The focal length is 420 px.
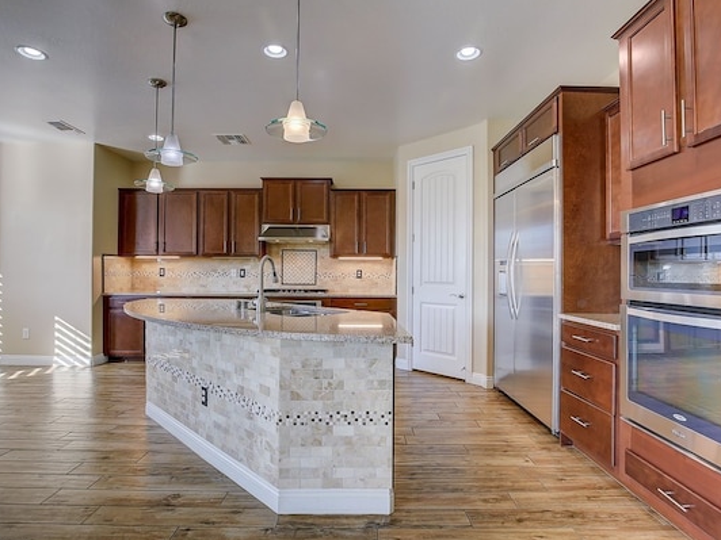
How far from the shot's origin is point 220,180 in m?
5.88

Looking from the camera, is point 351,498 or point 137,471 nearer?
point 351,498

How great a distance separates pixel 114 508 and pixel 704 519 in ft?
8.25

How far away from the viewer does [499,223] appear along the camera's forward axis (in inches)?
152

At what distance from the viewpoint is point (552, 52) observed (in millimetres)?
2964

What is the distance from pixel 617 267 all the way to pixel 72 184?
5.72 metres

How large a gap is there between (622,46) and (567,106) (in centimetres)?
64

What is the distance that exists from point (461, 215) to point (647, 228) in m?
2.57

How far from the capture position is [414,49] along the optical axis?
293 cm

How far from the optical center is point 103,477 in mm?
2289

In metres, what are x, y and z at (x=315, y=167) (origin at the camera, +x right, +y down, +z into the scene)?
(-0.63, -1.42, 5.85)

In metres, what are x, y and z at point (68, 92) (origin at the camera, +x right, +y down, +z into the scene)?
(-2.52, -1.53, 3.65)

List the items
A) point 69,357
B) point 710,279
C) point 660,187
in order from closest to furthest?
point 710,279
point 660,187
point 69,357

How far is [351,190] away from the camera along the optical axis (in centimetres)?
543

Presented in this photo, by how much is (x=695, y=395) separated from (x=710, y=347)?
8.8 inches

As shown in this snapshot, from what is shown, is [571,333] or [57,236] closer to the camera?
[571,333]

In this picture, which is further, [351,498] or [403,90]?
[403,90]

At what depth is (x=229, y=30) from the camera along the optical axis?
269 cm

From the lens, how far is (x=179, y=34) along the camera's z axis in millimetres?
2734

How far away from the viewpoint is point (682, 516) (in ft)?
5.77

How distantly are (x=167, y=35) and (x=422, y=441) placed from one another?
3141 millimetres

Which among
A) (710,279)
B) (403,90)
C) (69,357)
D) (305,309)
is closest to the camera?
(710,279)

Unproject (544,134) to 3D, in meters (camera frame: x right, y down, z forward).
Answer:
(1.30, -0.96, 3.02)
